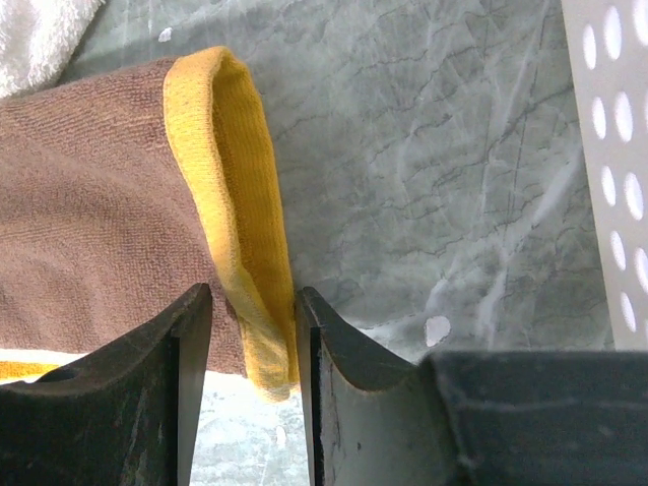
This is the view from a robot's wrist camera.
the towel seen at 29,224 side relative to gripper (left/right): left
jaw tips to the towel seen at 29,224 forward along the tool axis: 0.036 metres
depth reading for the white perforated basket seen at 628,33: 0.070 metres
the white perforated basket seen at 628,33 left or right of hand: right
